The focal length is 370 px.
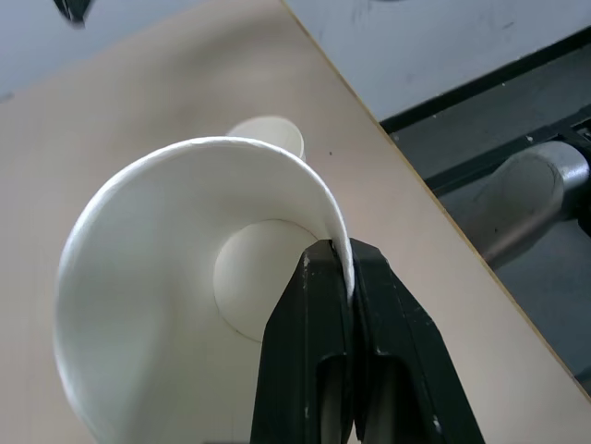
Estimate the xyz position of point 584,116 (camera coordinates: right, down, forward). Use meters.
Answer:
(0.773, -0.287, 0.957)

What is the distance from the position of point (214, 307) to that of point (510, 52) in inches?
47.16

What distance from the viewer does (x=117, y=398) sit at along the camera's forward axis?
80 mm

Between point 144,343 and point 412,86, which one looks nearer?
point 144,343

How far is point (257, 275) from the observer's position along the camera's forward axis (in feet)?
0.45

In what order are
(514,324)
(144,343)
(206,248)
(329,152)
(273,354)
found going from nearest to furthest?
1. (273,354)
2. (144,343)
3. (206,248)
4. (514,324)
5. (329,152)

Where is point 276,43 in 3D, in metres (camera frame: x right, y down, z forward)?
(-0.023, -0.217, 0.437)

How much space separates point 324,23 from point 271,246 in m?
0.77

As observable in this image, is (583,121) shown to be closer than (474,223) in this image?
No

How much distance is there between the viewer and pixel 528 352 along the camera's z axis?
9.45 inches

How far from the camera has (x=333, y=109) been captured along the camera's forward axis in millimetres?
372

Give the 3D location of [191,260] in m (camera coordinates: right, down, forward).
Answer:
(-0.036, 0.013, 0.125)

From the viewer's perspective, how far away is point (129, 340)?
0.304ft

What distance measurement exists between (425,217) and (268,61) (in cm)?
26.5

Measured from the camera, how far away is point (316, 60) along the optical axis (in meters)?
0.41

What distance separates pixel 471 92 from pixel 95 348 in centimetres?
120.6

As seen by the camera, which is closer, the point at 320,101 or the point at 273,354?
the point at 273,354

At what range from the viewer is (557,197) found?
1.202 feet

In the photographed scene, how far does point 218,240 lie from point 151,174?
57mm

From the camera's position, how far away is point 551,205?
370 millimetres

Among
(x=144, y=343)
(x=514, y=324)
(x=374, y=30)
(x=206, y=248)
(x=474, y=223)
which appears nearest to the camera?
(x=144, y=343)

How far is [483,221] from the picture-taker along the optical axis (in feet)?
1.44
